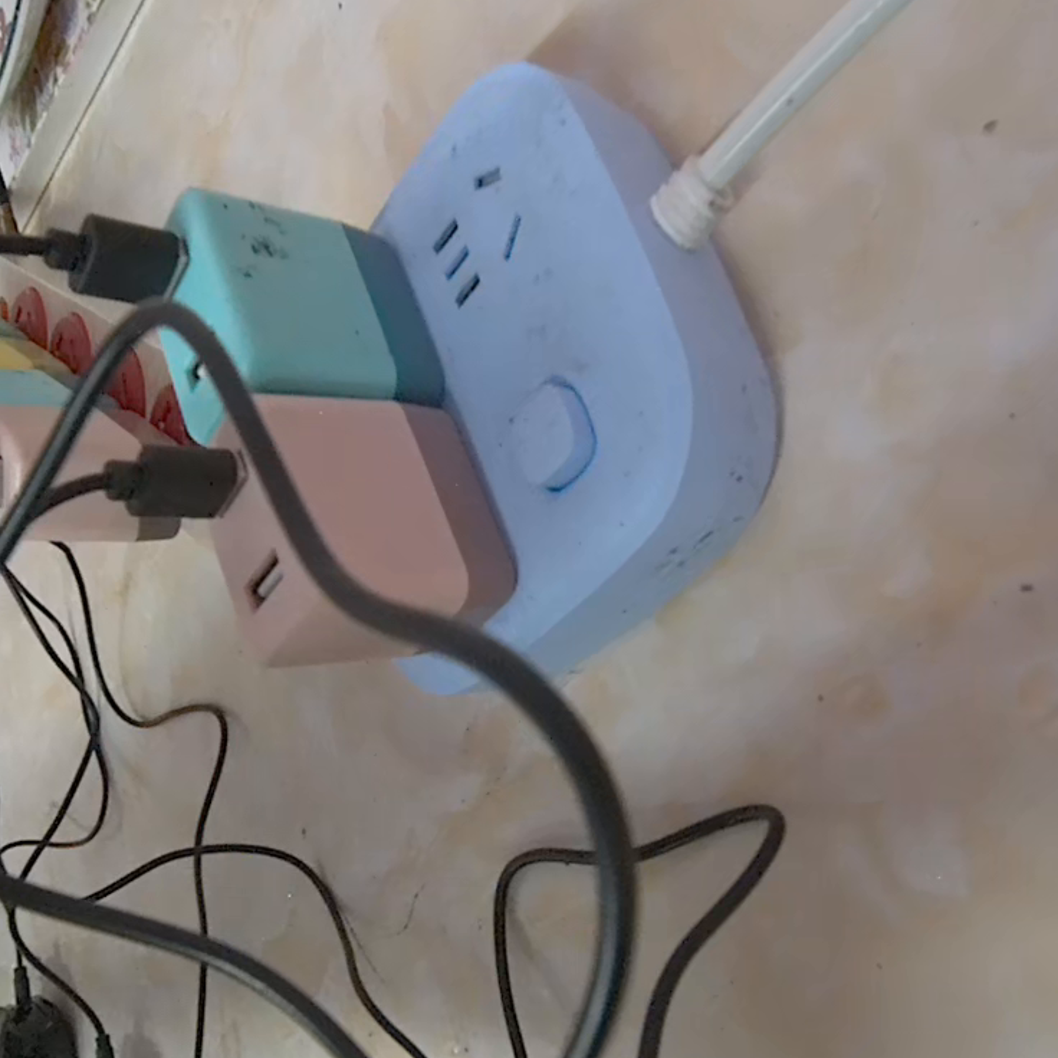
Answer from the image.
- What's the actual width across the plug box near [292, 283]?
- Approx. 4.7 centimeters
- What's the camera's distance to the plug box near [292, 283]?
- Approx. 17.9 centimeters
